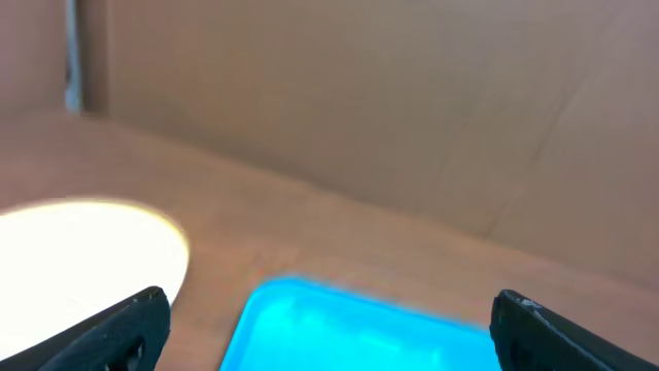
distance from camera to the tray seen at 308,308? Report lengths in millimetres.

347 millimetres

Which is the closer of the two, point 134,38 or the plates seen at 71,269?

the plates seen at 71,269

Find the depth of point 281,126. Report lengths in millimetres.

601 millimetres

